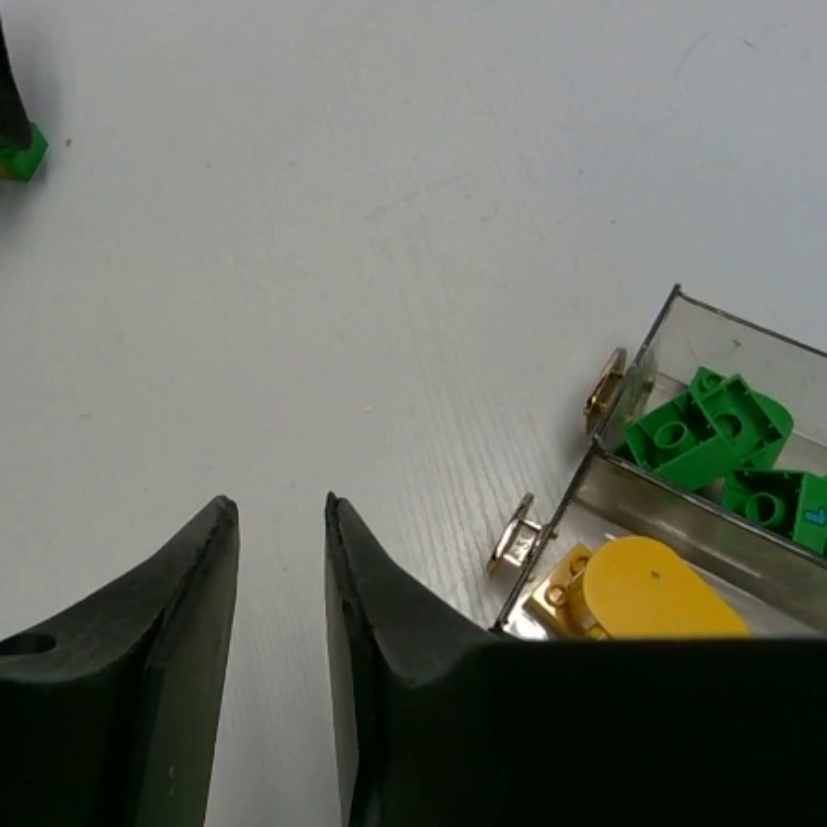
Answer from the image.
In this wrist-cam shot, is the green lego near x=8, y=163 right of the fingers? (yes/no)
no
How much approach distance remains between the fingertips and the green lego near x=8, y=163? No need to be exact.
Something like 33 centimetres.
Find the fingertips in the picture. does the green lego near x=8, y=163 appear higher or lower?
In the picture, the green lego near x=8, y=163 appears higher than the fingertips.
